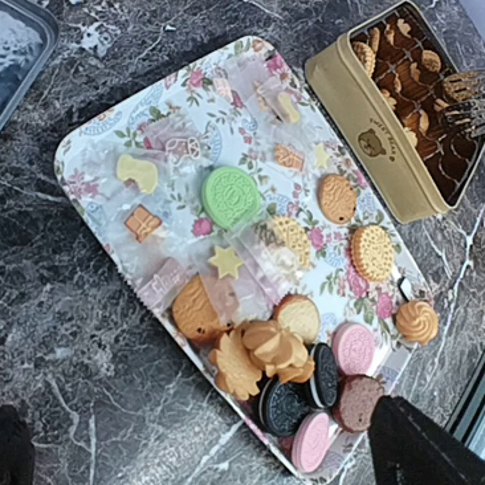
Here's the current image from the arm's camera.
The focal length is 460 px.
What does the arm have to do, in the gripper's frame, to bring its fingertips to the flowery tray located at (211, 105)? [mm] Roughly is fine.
Right 9mm, up 11mm and forward 259mm.
